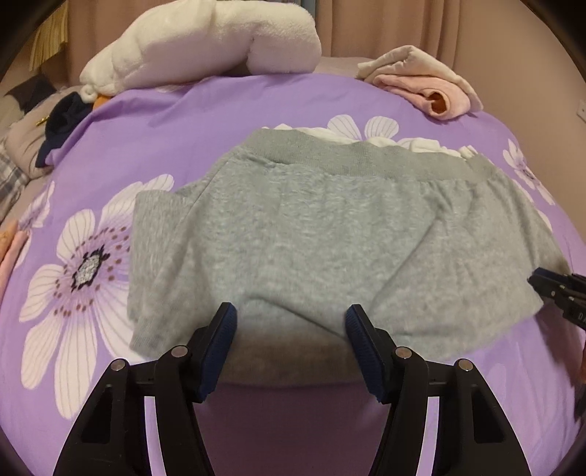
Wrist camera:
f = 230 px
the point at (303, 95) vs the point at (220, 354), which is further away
the point at (303, 95)

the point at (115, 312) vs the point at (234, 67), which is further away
the point at (234, 67)

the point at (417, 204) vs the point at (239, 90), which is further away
the point at (239, 90)

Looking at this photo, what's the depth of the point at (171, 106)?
290mm

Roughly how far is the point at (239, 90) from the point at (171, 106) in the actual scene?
122mm

